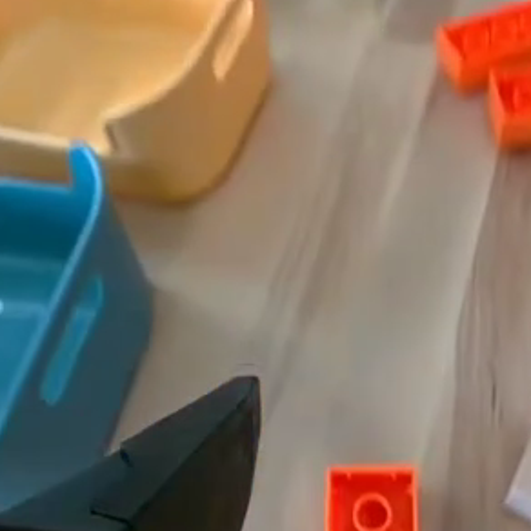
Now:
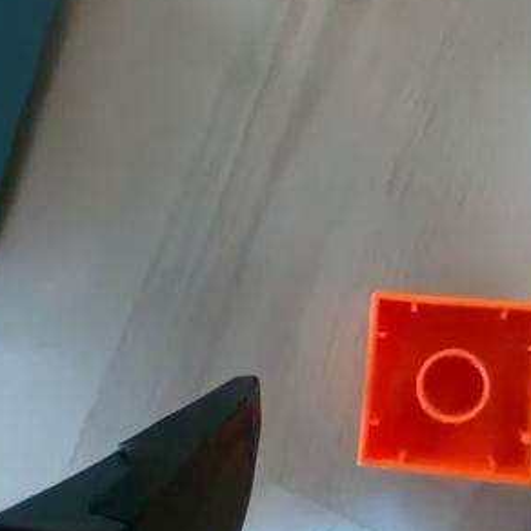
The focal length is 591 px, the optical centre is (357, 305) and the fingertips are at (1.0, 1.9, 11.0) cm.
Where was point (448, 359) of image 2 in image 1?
[368, 501]
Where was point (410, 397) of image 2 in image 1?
[350, 523]
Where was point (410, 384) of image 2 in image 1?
[349, 516]
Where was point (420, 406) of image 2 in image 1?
[356, 527]
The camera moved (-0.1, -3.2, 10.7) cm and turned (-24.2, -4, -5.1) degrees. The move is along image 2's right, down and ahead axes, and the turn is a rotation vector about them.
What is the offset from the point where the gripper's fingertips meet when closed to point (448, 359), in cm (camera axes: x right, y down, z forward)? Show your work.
Match in image 1: (368, 501)
Lens distortion: small
Without the rotation = (368, 501) rotated by (24.2, 4, 5.1) degrees = (403, 247)
Parallax in y = 247 − 359 = -112 px
Pixels from centre = 247 − 305 = -58 px
Depth = (focal length × move down − pixels from centre × move ahead) / parallax = (591 × (-3.2) − (-58) × 10.7) / (-112) = (-1891.2 − (-620.6)) / (-112) = -1270.6 / (-112) = 11.3 cm
Right of the camera = (x − centre x) × depth / focal length = (448 − 357) × 11.3 / 591 = 1.7 cm
Down from the camera = (y − centre y) × depth / focal length = (359 − 305) × 11.3 / 591 = 1.0 cm
Offset = (right, down, depth) − fingertips = (1.7, 1.0, 11.3) − (1.0, 1.9, 11.0) = (0.7, -0.9, 0.3) cm
Between the fingers? maybe
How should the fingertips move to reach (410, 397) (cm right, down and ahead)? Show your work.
Match in image 1: (350, 523)
Lens distortion: small
Without the rotation = (350, 523) rotated by (24.2, 4, 5.1) degrees = (384, 265)
Parallax in y = 265 − 397 = -132 px
Pixels from centre = 265 − 305 = -40 px
Depth = (focal length × move down − pixels from centre × move ahead) / parallax = (591 × (-3.2) − (-40) × 10.7) / (-132) = (-1891.2 − (-428)) / (-132) = -1463.2 / (-132) = 11.1 cm
Right of the camera = (x − centre x) × depth / focal length = (410 − 357) × 11.1 / 591 = 1.0 cm
Down from the camera = (y − centre y) × depth / focal length = (397 − 305) × 11.1 / 591 = 1.7 cm
Offset = (right, down, depth) − fingertips = (1.0, 1.7, 11.1) − (1.0, 1.9, 11.0) = (0.0, -0.2, 0.1) cm
Between the fingers? yes
